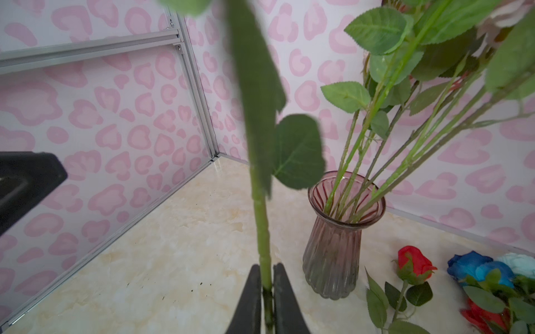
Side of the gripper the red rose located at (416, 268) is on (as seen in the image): right
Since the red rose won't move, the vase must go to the right in the image to meet it.
